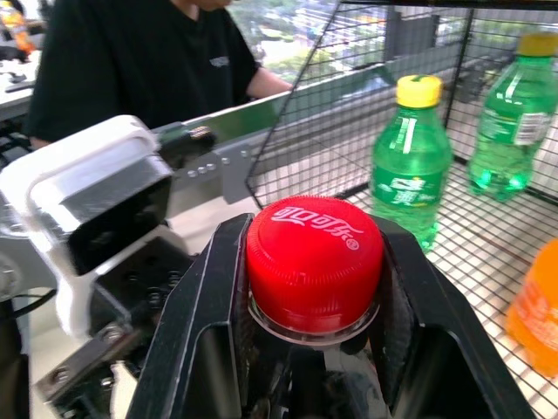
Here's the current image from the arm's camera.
**I want to know how far point column 269, row 308 is from the camera. I need it in centimetres. Round it. Return JSON.**
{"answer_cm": 7}

**In three-dimensional space, how far apart are point column 60, row 210 and point column 269, row 308? I need it in centimetres. Round it. Return JSON.**
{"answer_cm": 7}

**Which object has the greater depth, point column 61, row 144 or point column 329, row 338? Return JSON.**
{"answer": "point column 61, row 144"}

**Using depth, how far is point column 84, row 93 from point column 214, row 303? I need it in centimetres. Round it. Return JSON.**
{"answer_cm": 59}

**Quick one: depth of point column 84, row 93? I need it in centimetres. Round it. Return JSON.**
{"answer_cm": 54}

**How far is point column 60, row 210 from where the picture was taken? I need it in centimetres. Round it. Return JSON.**
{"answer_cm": 10}

**I need the actual distance from point column 329, row 338 to point column 61, row 144, not the on-screen one. I need it in centimetres. Round it. Return JSON.**
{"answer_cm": 10}

